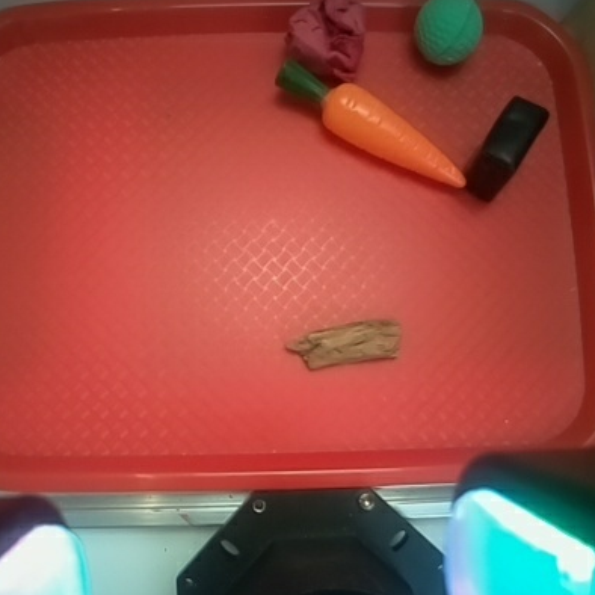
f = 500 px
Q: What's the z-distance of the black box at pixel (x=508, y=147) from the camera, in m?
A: 0.257
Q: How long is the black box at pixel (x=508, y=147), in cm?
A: 5.6
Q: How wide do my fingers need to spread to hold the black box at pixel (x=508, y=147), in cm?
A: 2.2
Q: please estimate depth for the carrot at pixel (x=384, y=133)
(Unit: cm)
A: 28.5
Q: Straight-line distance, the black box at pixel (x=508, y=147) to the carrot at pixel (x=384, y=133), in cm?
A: 6.8
